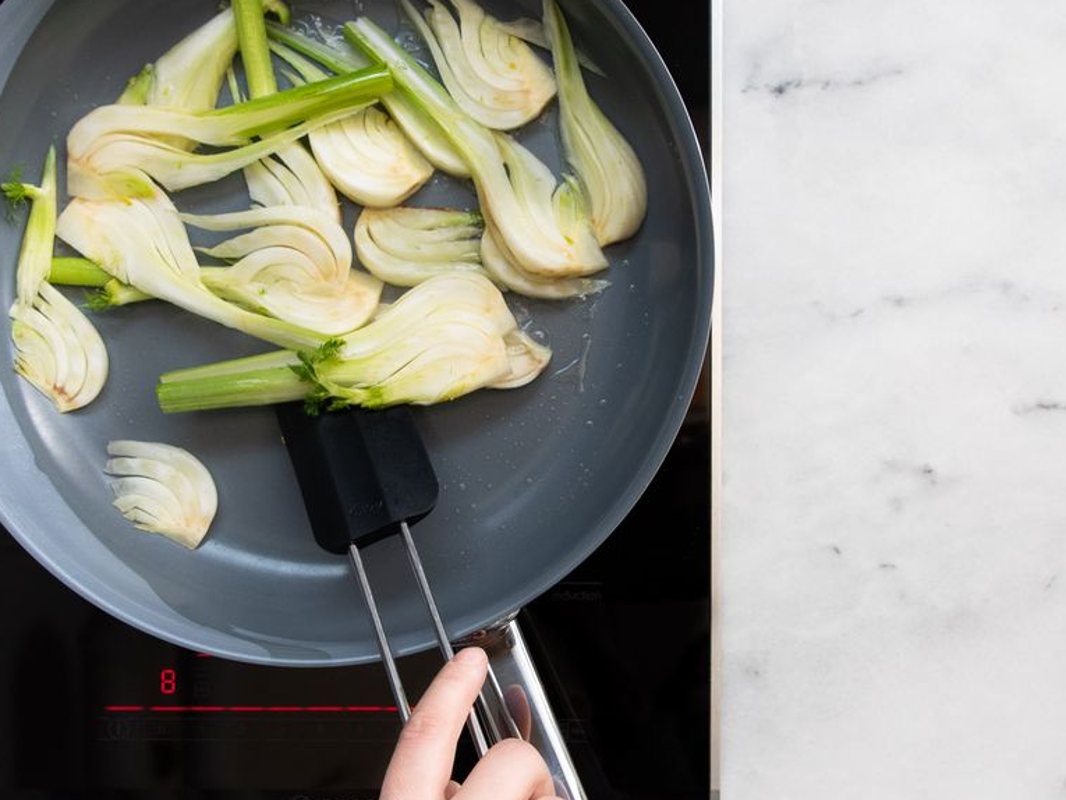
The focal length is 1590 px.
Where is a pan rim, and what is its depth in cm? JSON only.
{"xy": [28, 22], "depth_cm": 61.3}
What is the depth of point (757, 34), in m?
0.65
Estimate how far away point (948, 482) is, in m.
0.66
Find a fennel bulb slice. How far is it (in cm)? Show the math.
Location: (381, 357)
Edges: (159, 400), (534, 340)
Size in pixels = √((534 − 159)² + (400 − 340)²) = 380 px
Actual size ≈ 14.7 cm
Depth = focal length × actual size ÷ size in pixels = 1590 × 14.7 ÷ 380 = 61.5 cm
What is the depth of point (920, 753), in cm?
65.8
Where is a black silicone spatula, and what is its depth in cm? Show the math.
Location: (367, 501)
Edges: (333, 414), (481, 751)
Size in pixels = √((481 − 333)² + (751 − 414)²) = 368 px
Actual size ≈ 14.0 cm
Depth = focal length × actual size ÷ size in pixels = 1590 × 14.0 ÷ 368 = 60.5 cm
